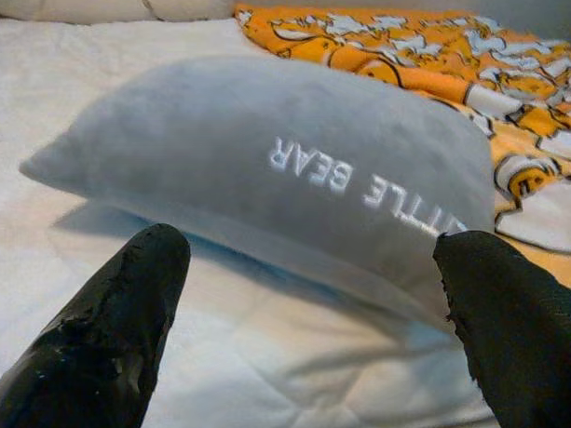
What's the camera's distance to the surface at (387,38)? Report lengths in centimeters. About 98.8 centimetres
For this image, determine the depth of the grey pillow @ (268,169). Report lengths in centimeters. About 26.9 centimetres
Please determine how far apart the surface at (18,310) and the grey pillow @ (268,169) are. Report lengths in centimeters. About 23.8 centimetres
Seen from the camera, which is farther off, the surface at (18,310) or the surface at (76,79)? The surface at (76,79)
